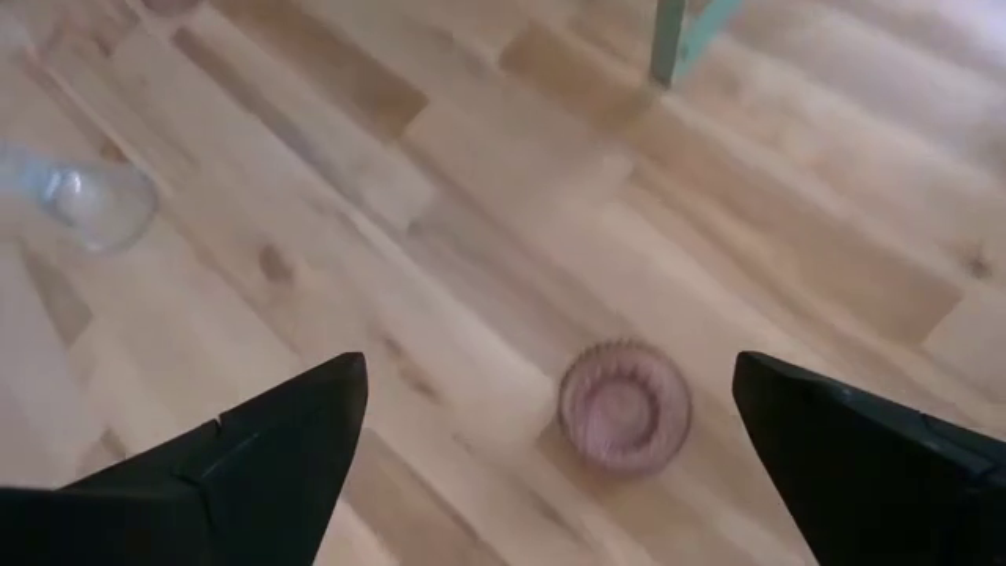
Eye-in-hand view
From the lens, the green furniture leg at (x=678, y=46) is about 26.6 centimetres away.
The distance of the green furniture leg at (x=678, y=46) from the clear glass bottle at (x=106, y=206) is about 41.7 centimetres.
